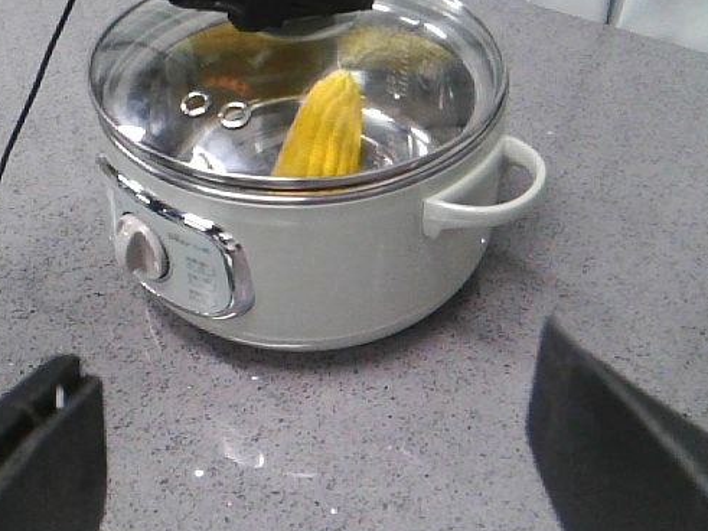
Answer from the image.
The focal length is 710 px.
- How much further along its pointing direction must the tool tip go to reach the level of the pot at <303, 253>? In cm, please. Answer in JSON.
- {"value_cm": 22.1}
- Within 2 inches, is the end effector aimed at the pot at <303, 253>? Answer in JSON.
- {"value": false}
